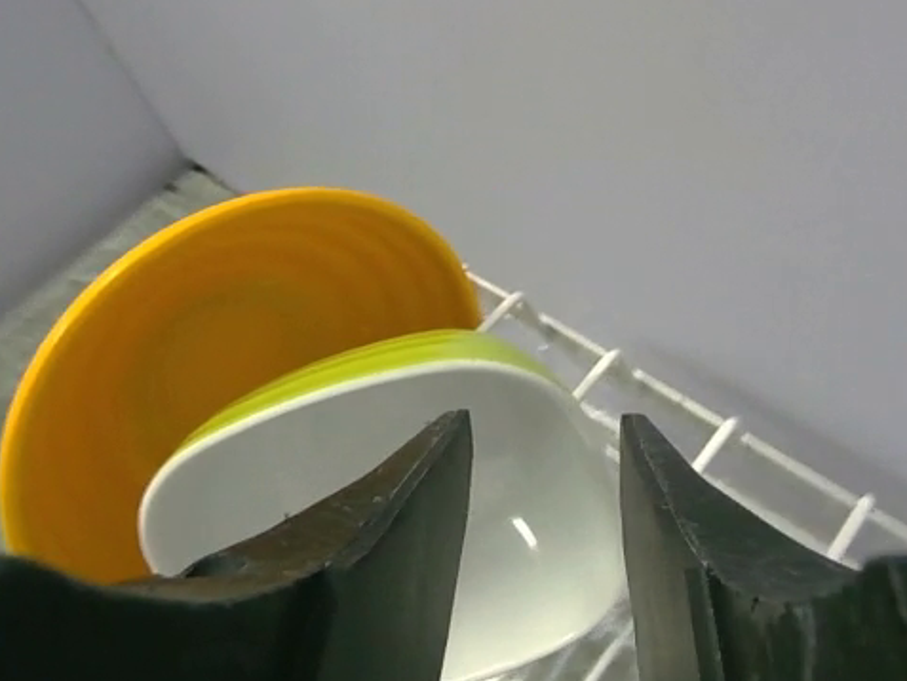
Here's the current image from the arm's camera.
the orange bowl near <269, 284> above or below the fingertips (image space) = above
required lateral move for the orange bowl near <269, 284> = left
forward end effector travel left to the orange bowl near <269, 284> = 5.2 cm
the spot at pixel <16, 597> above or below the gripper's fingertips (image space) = below
